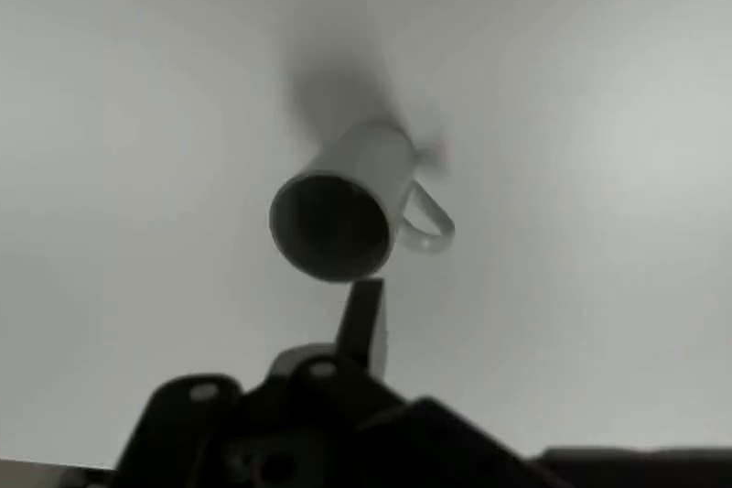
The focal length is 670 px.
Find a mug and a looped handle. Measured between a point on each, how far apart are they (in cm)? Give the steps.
Mug: at (340, 223), depth ≈ 52.2 cm
Looped handle: at (425, 242), depth ≈ 55.3 cm
Offset across the image ≈ 6.7 cm
Depth offset = 55.3 - 52.2 = 3.1 cm
Total distance = sqrt(offset across the image^2 + depth offset^2) = sqrt(6.7^2 + 3.1^2) = 7.4 cm
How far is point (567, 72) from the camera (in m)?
0.503
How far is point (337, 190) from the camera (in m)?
0.553
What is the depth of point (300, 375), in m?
0.114
